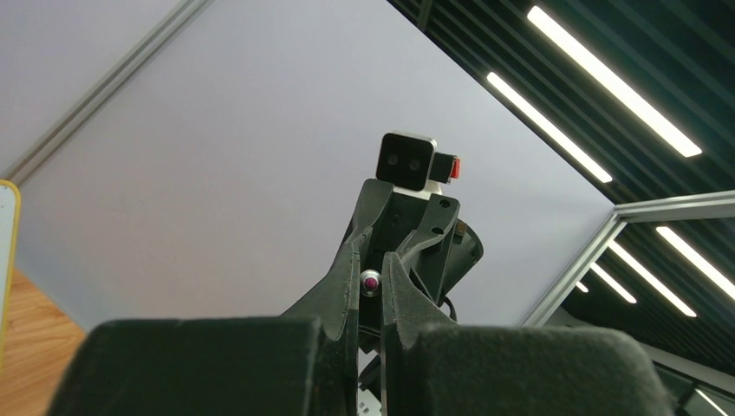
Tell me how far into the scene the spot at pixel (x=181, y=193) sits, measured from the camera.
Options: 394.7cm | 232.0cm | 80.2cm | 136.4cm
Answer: 80.2cm
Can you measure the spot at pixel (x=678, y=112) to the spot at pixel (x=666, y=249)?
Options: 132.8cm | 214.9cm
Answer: 132.8cm
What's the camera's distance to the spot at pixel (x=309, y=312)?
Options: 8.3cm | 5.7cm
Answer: 8.3cm
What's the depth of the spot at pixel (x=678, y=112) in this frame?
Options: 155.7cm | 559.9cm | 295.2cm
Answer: 155.7cm
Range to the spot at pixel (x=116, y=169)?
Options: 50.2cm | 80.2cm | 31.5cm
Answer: 80.2cm
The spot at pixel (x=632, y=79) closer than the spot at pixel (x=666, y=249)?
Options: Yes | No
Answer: Yes
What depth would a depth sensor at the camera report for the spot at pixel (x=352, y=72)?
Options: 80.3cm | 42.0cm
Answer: 80.3cm
